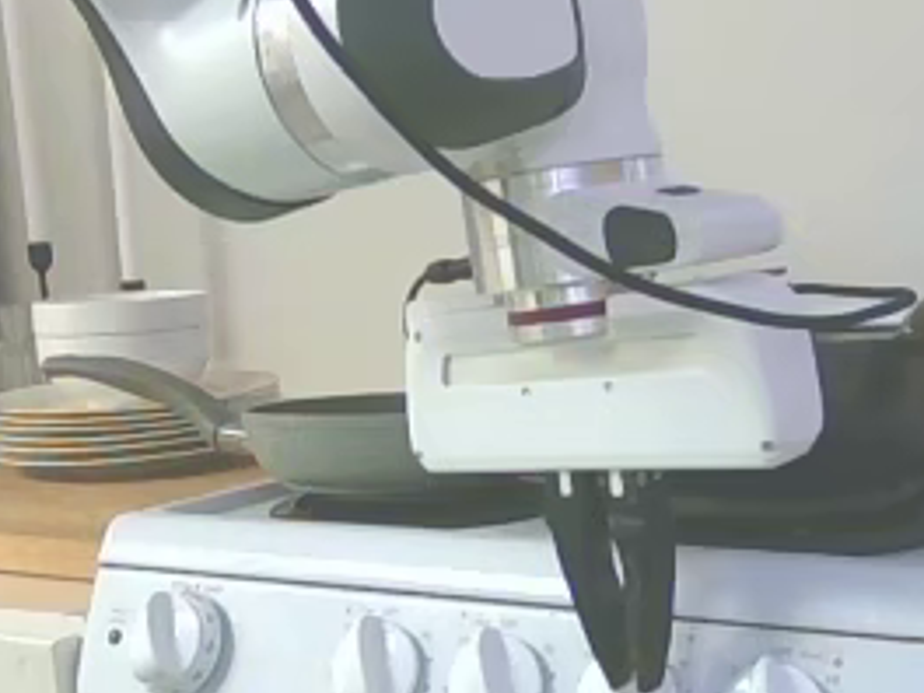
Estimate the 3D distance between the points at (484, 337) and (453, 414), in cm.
4.2
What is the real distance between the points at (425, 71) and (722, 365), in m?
0.16
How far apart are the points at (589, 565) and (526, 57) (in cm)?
22.1
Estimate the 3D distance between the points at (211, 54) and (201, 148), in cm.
3.9
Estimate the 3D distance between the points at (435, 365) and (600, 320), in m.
0.10
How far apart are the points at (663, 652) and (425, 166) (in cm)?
24.0
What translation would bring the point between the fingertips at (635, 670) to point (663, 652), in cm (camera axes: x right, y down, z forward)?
1.2, -0.8, -0.3
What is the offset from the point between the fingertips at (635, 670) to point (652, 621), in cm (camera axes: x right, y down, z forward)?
0.7, -2.3, -1.3
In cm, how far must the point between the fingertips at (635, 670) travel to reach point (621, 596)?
3.9
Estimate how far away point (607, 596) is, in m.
0.60
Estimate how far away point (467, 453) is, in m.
0.62
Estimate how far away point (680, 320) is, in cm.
53.6
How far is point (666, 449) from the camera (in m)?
0.55
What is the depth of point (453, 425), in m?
0.63
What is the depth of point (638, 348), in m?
0.56
